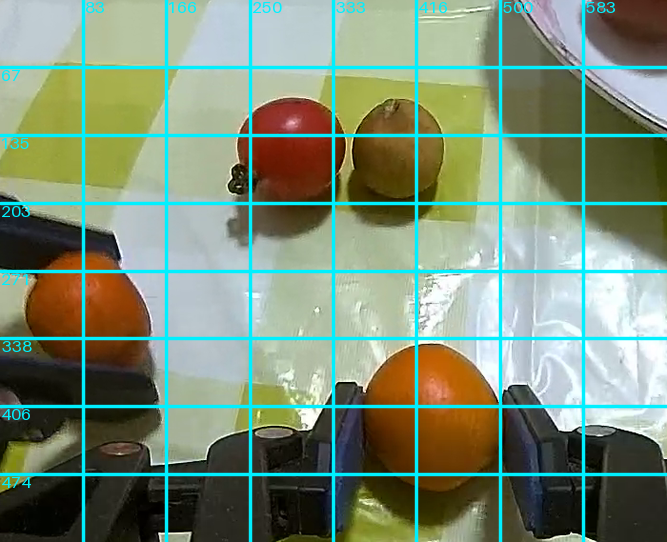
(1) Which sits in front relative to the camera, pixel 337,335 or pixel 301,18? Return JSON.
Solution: {"result": "pixel 337,335"}
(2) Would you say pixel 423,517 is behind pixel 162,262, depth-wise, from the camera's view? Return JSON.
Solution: {"result": false}
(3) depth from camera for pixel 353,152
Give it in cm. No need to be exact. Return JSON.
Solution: {"result_cm": 20}
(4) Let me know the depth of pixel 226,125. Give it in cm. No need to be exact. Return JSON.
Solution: {"result_cm": 23}
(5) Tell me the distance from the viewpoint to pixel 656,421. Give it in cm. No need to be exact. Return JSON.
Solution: {"result_cm": 16}
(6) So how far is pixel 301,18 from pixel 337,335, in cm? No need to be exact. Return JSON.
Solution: {"result_cm": 13}
